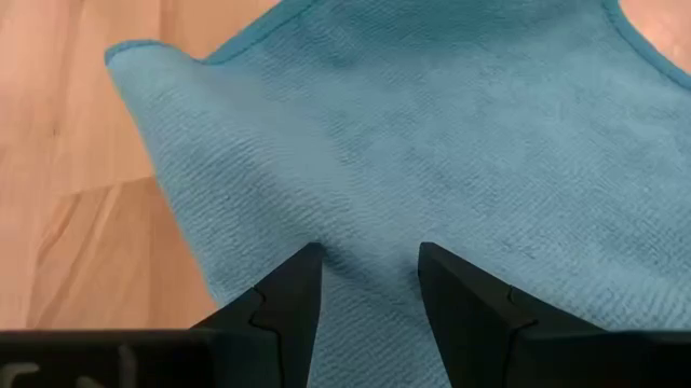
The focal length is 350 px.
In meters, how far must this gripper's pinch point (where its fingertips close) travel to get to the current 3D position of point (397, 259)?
0.010

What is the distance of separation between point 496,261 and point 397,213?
37mm

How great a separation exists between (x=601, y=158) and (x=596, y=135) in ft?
0.035

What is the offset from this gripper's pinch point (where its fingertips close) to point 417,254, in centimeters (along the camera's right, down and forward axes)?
(1.4, 0.2, 1.0)

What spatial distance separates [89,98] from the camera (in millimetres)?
173

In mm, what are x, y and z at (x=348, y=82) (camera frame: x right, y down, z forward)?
(2, -49, 152)

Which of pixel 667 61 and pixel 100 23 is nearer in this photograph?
pixel 667 61

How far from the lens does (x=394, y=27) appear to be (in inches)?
5.94

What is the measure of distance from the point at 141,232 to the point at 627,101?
0.203 meters

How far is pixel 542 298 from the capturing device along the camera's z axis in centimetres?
11.3

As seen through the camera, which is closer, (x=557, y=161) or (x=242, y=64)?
(x=557, y=161)

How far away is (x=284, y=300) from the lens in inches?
2.67

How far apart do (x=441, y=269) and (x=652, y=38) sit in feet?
0.536

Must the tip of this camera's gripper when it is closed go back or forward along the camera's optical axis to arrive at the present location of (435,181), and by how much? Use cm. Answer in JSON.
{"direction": "forward", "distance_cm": 2.3}

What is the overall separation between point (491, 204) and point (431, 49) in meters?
0.073

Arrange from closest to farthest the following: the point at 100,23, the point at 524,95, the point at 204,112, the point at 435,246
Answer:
the point at 435,246, the point at 204,112, the point at 524,95, the point at 100,23

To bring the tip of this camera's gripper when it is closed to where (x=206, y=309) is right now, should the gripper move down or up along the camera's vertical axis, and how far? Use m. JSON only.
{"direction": "down", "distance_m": 0.023}

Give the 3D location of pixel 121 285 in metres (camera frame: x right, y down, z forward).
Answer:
(-0.085, 0.034, 0.133)

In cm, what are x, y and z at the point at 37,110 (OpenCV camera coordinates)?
(-15.2, -4.3, 17.2)

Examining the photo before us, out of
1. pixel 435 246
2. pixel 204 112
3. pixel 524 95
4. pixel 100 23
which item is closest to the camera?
pixel 435 246

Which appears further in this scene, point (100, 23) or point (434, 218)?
point (100, 23)

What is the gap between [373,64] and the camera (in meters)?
0.152

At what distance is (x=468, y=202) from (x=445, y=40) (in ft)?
0.243

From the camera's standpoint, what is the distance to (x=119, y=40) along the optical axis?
188 mm

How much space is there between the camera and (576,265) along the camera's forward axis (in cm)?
11.7

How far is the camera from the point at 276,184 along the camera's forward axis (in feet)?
0.382

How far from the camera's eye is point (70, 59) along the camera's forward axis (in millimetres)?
185
